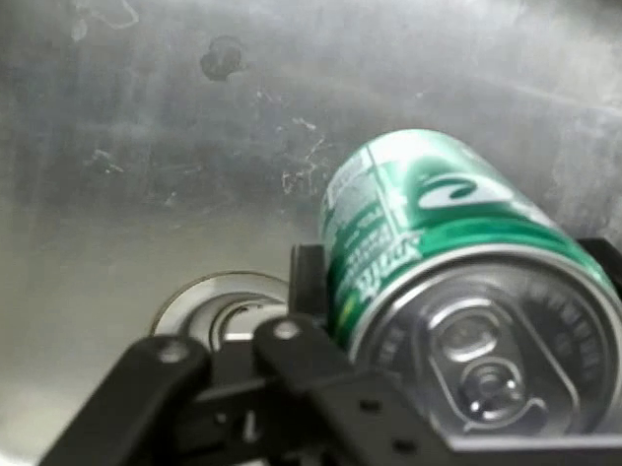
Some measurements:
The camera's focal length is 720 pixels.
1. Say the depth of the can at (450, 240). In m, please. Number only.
0.144
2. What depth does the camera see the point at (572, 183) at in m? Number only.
0.370
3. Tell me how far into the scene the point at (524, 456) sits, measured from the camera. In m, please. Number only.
0.097
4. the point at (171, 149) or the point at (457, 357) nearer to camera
point at (457, 357)
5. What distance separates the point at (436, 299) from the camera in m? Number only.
0.142
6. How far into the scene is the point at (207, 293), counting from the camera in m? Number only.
0.405
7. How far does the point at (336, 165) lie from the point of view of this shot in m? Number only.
0.377
